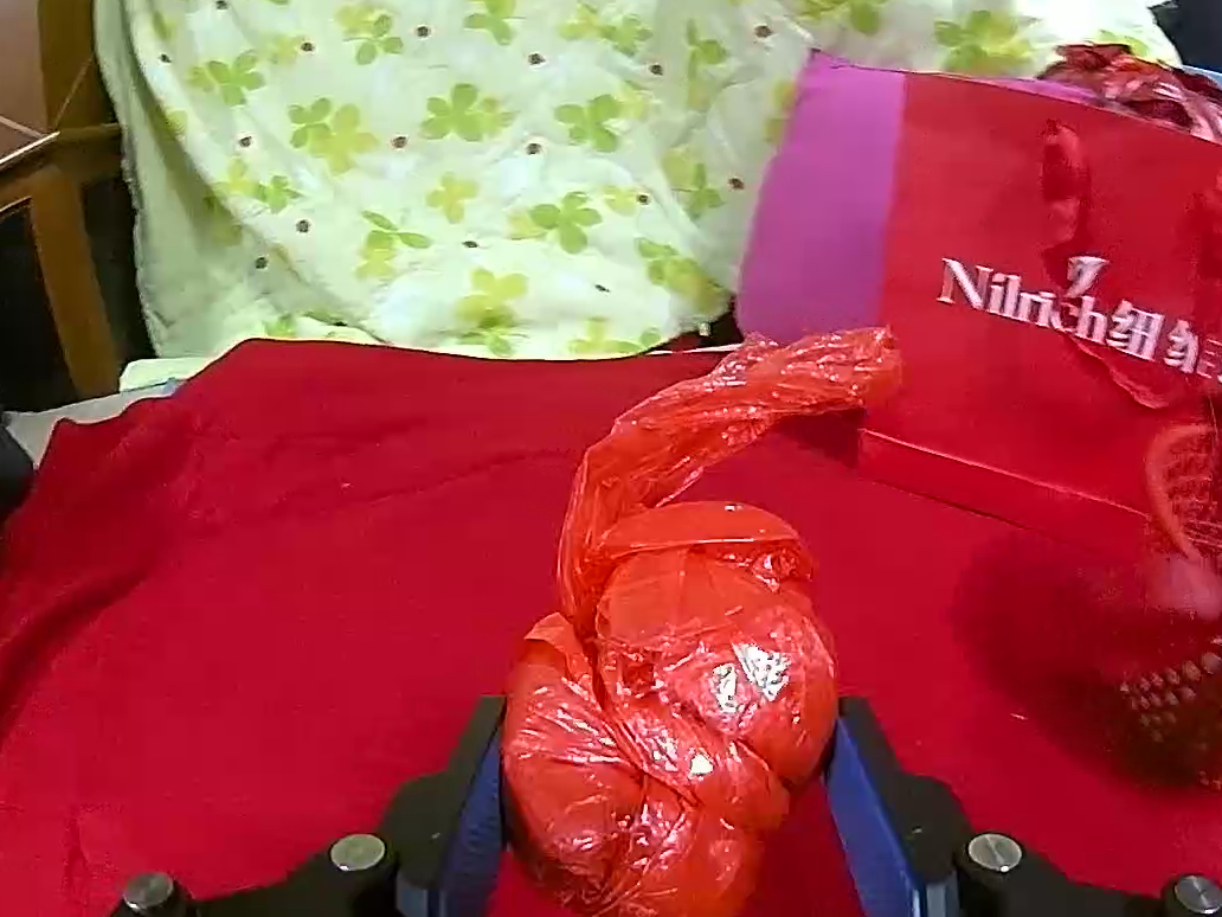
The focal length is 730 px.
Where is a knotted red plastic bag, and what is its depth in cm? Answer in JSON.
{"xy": [677, 700], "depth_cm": 10.2}
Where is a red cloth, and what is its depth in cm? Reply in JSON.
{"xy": [250, 600], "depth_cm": 49.1}
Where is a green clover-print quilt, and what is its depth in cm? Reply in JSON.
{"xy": [454, 70], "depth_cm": 86.9}
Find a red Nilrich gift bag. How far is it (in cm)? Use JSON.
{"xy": [1072, 257], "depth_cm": 42.4}
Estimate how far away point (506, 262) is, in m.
0.929
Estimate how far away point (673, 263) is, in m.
0.989
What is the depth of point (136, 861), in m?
0.299
